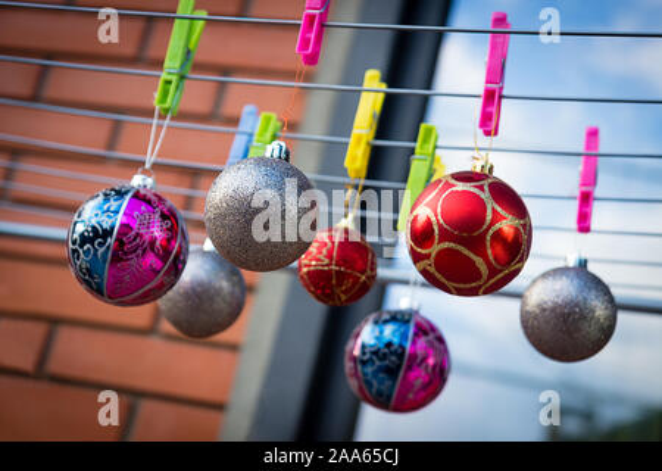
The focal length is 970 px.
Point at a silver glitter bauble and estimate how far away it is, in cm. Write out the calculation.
Position in the image: (261, 214)
Opposite edges: (259, 270), (262, 158)
Size in pixels = √((262 − 259)² + (270 − 158)²) = 112 px
Physical size ≈ 5.6 cm
Depth = focal length × physical size / size in pixels = 970 × 5.6 / 112 = 48.5 cm
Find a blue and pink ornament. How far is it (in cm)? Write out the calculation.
Position in the image: (128, 245)
Opposite edges: (109, 302), (147, 177)
Size in pixels = √((147 − 109)² + (302 − 177)²) = 131 px
Physical size ≈ 7.1 cm
Depth = focal length × physical size / size in pixels = 970 × 7.1 / 131 = 52.6 cm
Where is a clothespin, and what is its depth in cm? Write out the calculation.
Position in the image: (495, 75)
Opposite edges: (487, 134), (502, 12)
Size in pixels = √((502 − 487)² + (134 − 12)²) = 123 px
Physical size ≈ 6.9 cm
Depth = focal length × physical size / size in pixels = 970 × 6.9 / 123 = 54.4 cm
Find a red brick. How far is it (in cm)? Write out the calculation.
Position in the image: (143, 364)
Opposite edges: (53, 351), (231, 377)
Size in pixels = √((231 − 53)² + (377 − 351)²) = 180 px
Physical size ≈ 17.5 cm
Depth = focal length × physical size / size in pixels = 970 × 17.5 / 180 = 94.3 cm
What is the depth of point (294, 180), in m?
0.488
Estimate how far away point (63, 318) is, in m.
0.966
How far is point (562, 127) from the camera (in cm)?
93.5
